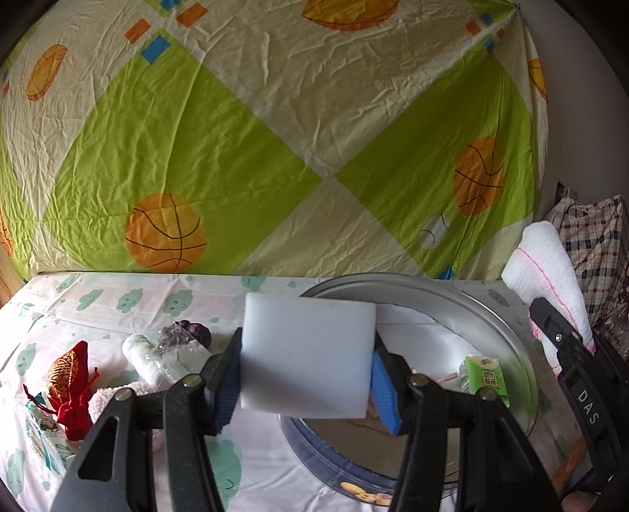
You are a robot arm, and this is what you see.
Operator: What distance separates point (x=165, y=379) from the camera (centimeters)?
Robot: 17.2 cm.
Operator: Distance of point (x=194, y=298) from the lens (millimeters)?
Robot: 335 mm.
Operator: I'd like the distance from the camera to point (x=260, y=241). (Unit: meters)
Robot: 0.378 m.
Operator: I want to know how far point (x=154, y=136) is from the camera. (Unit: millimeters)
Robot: 254 mm.
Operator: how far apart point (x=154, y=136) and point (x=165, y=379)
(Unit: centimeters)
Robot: 30.1 cm.
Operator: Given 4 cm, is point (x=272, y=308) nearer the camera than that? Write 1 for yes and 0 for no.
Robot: 0
